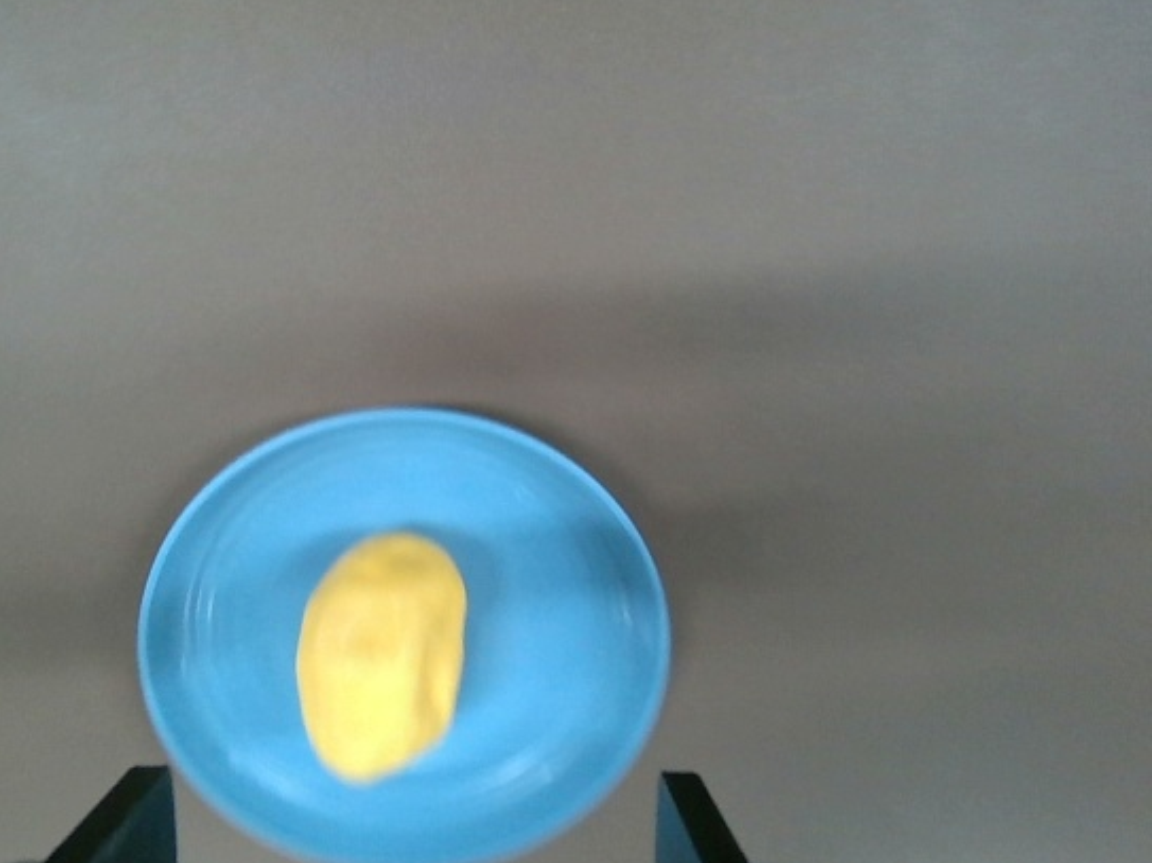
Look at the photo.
Pushed sideways the long way to the frame's border, which border does the potato hit, right or left?
=> right
If the arm's fingers were set just wide enough for the potato, would they be too narrow for the plate at column 569, row 630?
=> yes
If you need the longer item, which of the potato or the plate at column 569, row 630 should you not choose?
=> the potato
